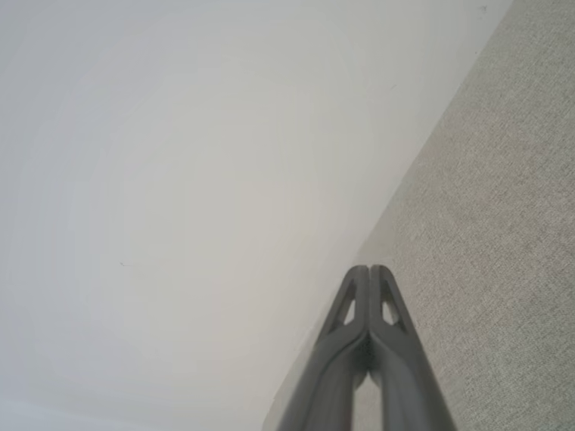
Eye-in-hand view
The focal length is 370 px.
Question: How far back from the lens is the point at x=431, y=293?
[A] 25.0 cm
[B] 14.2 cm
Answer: [A] 25.0 cm

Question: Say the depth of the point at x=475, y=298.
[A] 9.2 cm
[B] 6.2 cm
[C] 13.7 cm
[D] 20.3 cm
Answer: [D] 20.3 cm

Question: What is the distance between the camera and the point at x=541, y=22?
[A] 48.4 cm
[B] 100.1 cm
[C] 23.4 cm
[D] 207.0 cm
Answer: [C] 23.4 cm

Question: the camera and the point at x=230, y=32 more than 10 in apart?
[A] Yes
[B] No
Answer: [A] Yes

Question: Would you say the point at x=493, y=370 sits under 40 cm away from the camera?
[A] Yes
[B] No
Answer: [A] Yes

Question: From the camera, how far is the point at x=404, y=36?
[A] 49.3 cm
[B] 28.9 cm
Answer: [A] 49.3 cm

